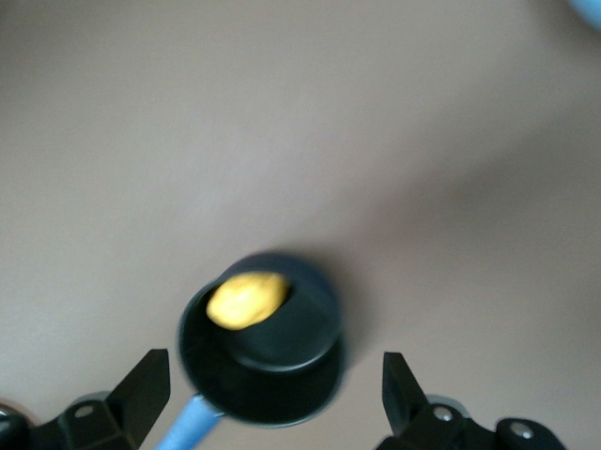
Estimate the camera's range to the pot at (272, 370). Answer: 43.9 cm from the camera.
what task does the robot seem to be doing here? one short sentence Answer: It seems to be handling a small pot with a yellow, potato-like item in it.
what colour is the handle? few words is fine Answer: light blue
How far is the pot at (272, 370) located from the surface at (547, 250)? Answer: 33.4 cm or so.
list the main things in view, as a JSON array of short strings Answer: ["dark pot with a handle", "rounded item in the pot", "two black gripper fingers", "pale surface", "partly visible object at the top right corner"]
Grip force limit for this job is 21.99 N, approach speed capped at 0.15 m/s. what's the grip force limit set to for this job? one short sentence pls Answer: The grip force limit is 21.99 N.
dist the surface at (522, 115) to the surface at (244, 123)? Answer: Best guess: 28.0 cm.
